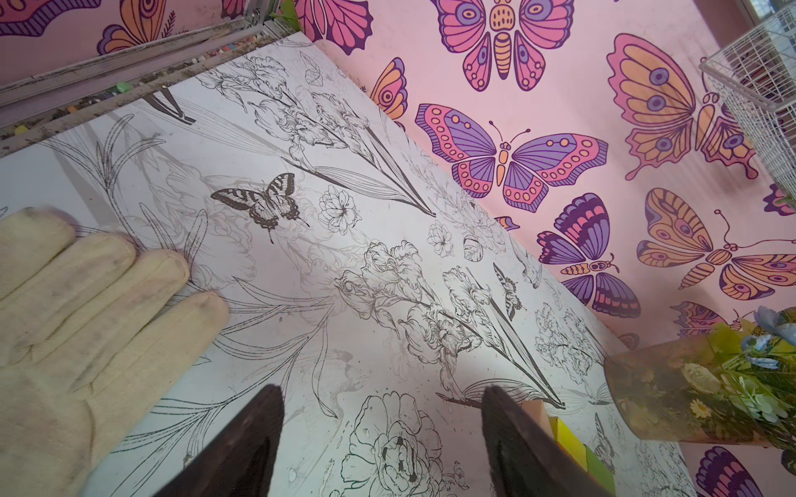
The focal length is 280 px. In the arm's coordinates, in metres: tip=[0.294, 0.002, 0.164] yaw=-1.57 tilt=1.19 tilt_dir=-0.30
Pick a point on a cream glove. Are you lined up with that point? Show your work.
Cream glove: at (89, 370)
Spot straight below the gripper: (258, 431)
Offset right in the picture ≈ -0.100 m
Offset up in the picture ≈ 0.023 m
Picture right, in the arm's axes = (cos(yaw), sin(yaw)) = (cos(-1.57), sin(-1.57)) = (0.001, -1.000)
Picture up, in the arm's axes = (-sin(yaw), cos(yaw)) = (1.000, 0.001)
Move = offset right × picture right + offset up × picture up = -0.100 × (0.001, -1.000) + 0.023 × (1.000, 0.001) = (0.023, 0.100) m
Target = tip + move = (0.294, 0.002) + (0.023, 0.100) = (0.317, 0.102) m
Distance to move = √(0.023² + 0.100²) = 0.103 m
Lined up (within 0.02 m)? 0.103 ≥ 0.02, so no
